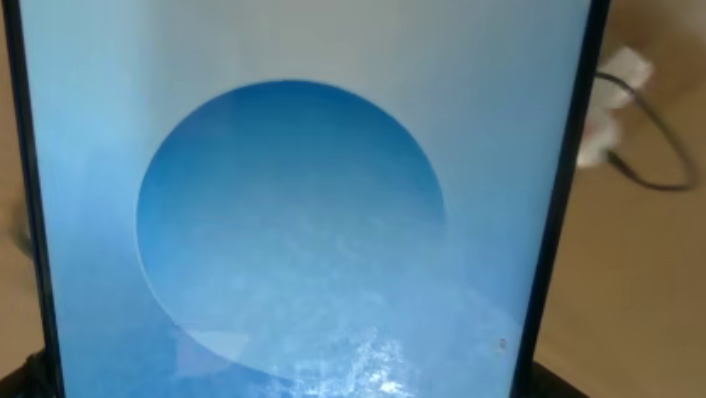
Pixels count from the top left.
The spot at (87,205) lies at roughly 2.9 inches from the camera.
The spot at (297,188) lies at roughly 3.0 inches from the camera.
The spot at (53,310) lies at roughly 3.1 inches from the camera.
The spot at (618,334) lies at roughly 34.1 inches from the camera.
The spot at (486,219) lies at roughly 3.1 inches from the camera.
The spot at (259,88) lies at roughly 2.8 inches from the camera.
